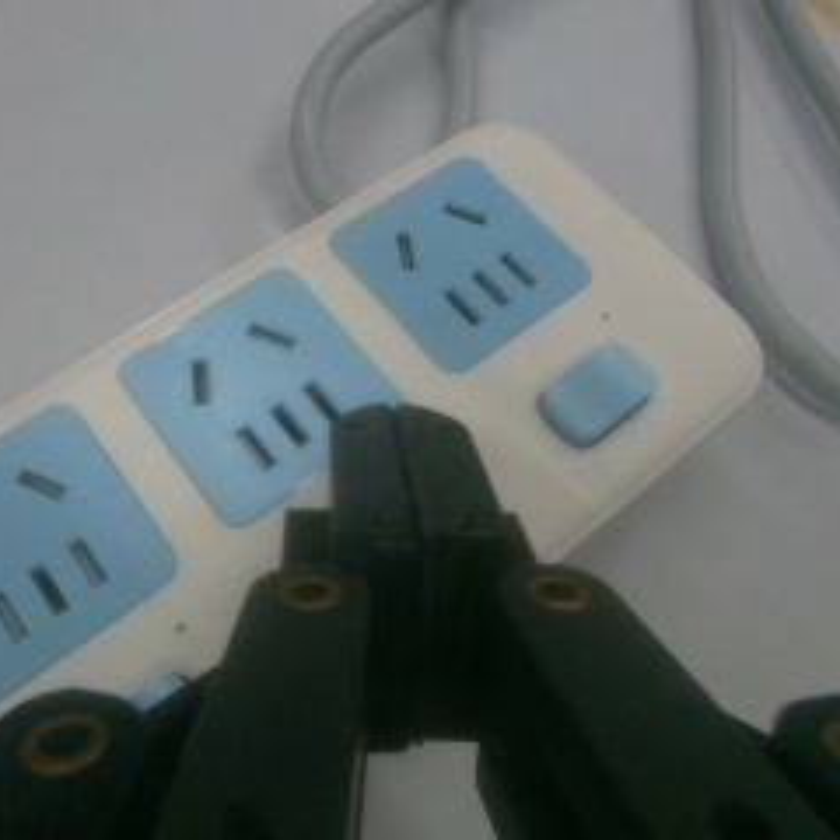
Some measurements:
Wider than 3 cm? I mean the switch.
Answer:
nope
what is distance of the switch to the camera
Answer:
12.0 cm
